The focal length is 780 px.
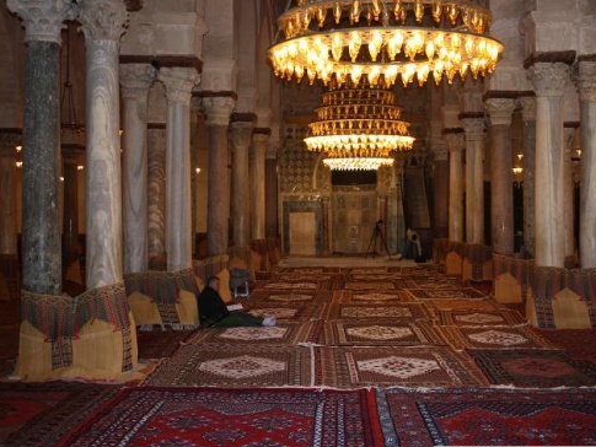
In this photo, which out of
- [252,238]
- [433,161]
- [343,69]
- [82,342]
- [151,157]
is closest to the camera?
[82,342]

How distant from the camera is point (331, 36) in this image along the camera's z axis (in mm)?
6663

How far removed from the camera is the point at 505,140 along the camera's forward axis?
11.7 meters

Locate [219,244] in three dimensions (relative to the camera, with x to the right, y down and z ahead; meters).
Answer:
(-1.16, 0.32, 11.57)

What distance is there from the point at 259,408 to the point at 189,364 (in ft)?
5.64

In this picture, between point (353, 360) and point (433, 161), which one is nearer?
point (353, 360)

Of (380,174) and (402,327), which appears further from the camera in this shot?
(380,174)

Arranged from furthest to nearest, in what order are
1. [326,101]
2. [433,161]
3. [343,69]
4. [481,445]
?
[433,161]
[326,101]
[343,69]
[481,445]

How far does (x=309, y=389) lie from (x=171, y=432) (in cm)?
132

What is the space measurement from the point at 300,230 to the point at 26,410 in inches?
658

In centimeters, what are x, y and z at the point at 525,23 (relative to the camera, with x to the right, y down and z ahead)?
(258, -227, 884)

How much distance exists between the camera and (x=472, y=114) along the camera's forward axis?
14.1 meters

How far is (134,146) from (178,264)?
1.50 meters

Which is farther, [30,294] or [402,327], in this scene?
[402,327]

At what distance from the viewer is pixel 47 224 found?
20.9 ft

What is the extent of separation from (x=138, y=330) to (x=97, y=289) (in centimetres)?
243

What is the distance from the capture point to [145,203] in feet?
28.5

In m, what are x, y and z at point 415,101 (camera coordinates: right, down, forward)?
(3.16, -3.27, 20.85)

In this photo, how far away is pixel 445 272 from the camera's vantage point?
16161 millimetres

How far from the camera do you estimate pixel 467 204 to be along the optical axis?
1440 centimetres

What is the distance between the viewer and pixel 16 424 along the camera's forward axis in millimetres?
4786

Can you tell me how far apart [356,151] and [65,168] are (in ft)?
18.4

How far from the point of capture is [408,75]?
8.73 meters
